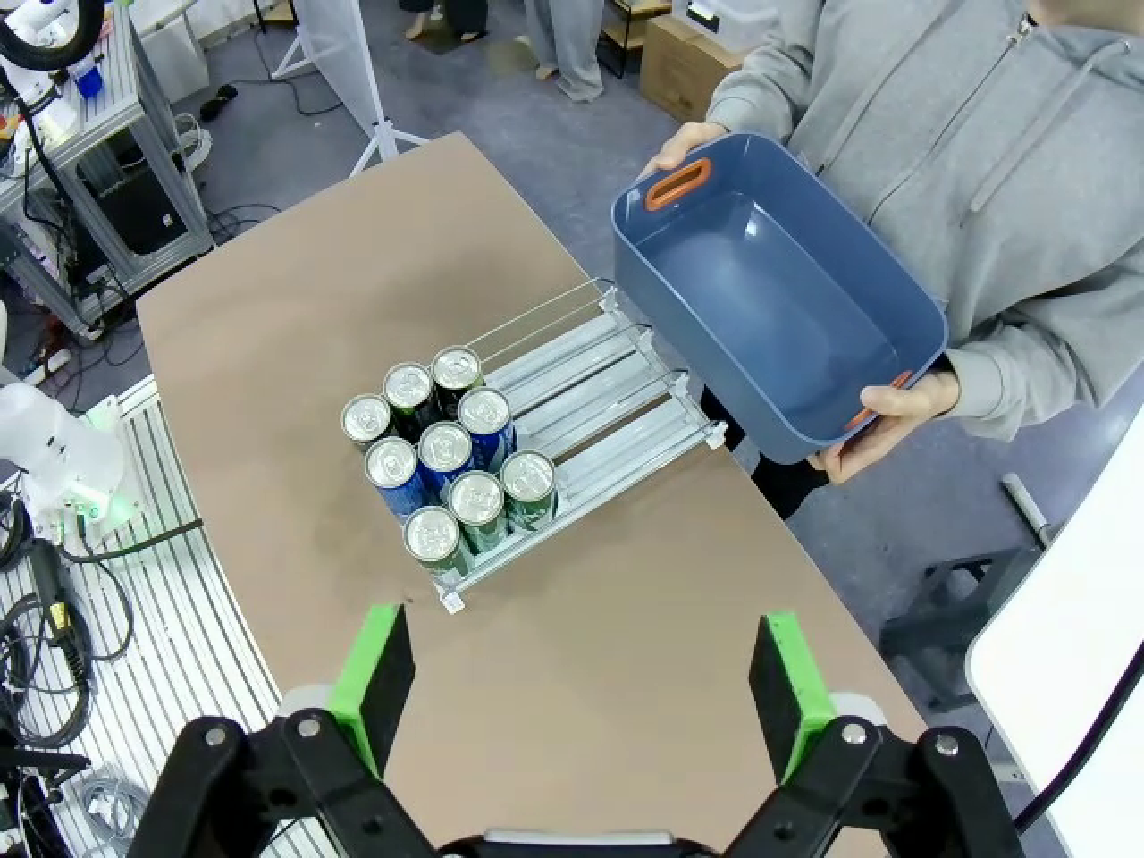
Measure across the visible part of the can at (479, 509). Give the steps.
Real span ≈ 4.6 cm
Opposite edges: (458, 521), (502, 498)
Span in pixels = √((502 − 458)² + (521 − 498)²) = 50 px
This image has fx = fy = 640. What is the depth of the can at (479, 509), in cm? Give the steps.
Depth = focal length × real span / span in pixels = 640 × 4.6 / 50 = 58.9 cm
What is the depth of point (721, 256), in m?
0.62
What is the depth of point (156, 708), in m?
0.72
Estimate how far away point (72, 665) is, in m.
0.71
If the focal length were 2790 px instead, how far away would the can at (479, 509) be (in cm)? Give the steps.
Depth = focal length × real span / span in pixels = 2790 × 4.6 / 50 = 256.7 cm
